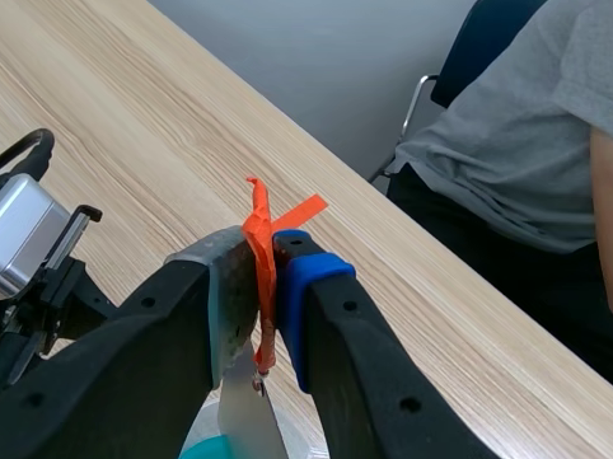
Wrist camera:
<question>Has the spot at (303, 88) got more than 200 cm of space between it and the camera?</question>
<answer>No</answer>
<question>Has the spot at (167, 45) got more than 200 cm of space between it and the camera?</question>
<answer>No</answer>
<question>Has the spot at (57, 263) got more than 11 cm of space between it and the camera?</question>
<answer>Yes</answer>
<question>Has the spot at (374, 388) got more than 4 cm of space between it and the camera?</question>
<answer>Yes</answer>
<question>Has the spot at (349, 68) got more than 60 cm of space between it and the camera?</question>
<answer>Yes</answer>
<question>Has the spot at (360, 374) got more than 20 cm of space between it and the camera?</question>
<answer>No</answer>
